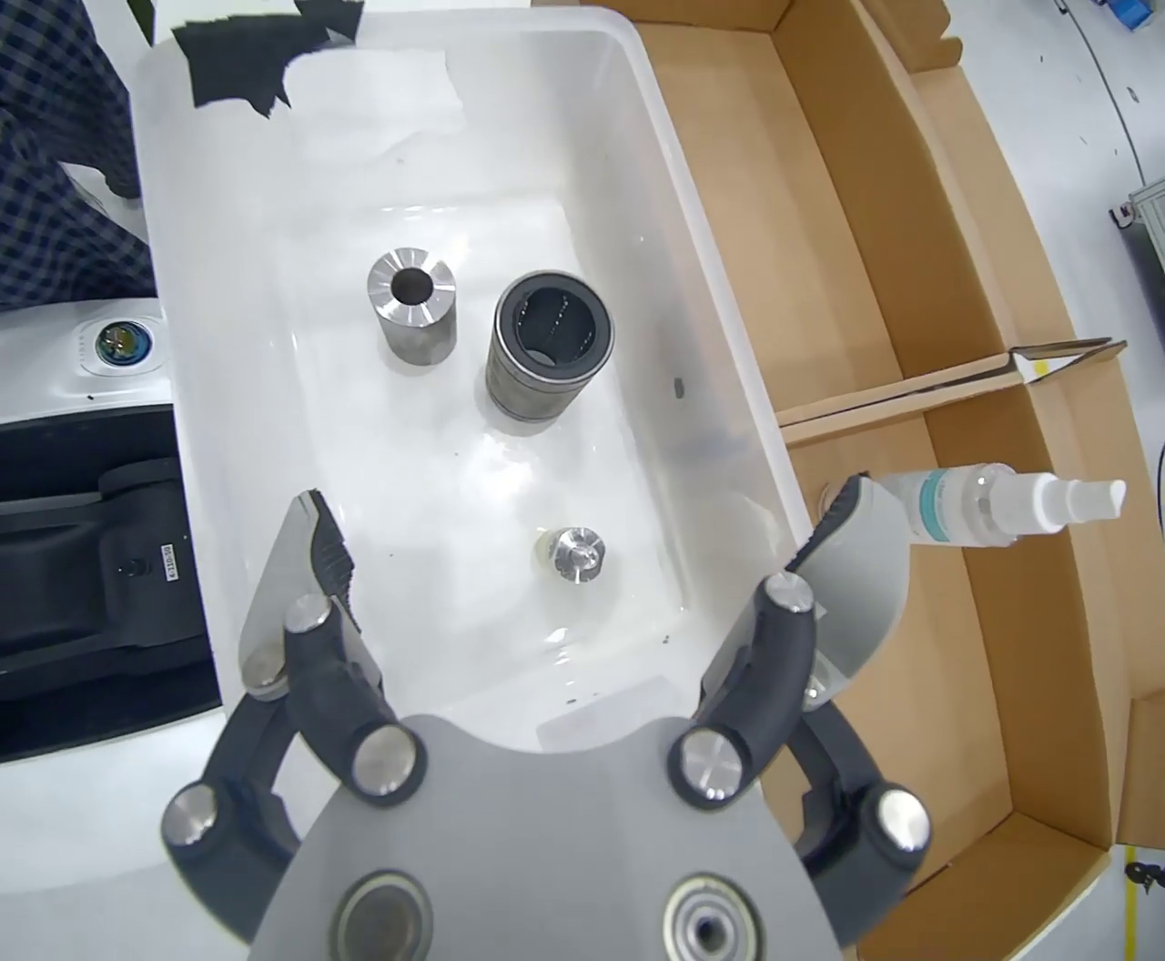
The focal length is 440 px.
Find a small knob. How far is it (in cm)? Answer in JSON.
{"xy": [578, 552], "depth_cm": 20.7}
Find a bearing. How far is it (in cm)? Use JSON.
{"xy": [548, 348], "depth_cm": 24.0}
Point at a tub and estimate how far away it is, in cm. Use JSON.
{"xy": [710, 309], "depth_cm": 17.6}
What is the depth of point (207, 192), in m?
0.183
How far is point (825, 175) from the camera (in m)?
0.318
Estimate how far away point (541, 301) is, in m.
0.198
